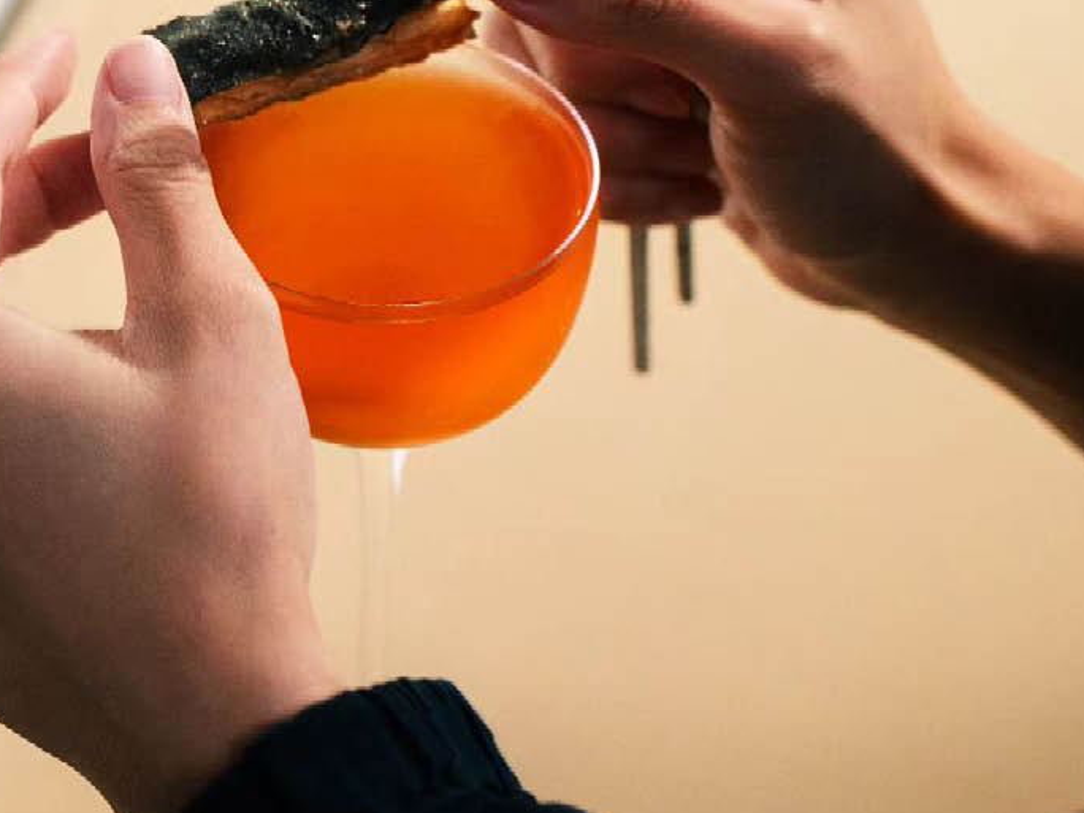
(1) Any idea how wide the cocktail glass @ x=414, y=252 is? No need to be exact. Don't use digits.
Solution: Eight centimetres.
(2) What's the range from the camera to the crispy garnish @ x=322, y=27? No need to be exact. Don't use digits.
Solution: Seventy-eight centimetres.
